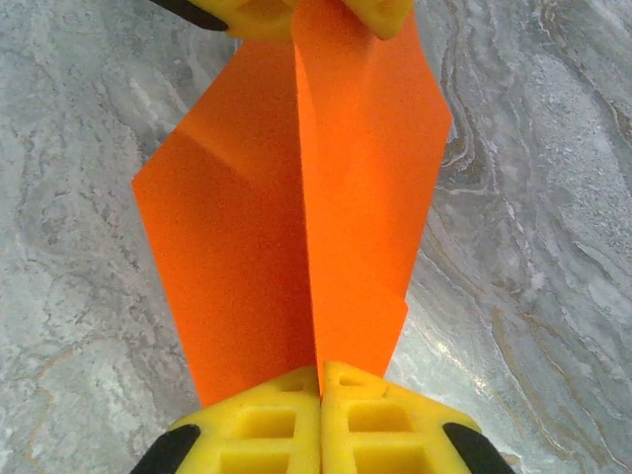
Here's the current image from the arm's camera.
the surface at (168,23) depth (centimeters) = 15.6
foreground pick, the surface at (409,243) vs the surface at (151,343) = surface at (151,343)
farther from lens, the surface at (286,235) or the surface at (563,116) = surface at (563,116)
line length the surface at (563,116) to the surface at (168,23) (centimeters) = 20.3
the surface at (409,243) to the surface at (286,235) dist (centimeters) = 4.7
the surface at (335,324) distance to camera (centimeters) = 11.8
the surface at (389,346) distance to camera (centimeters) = 12.6
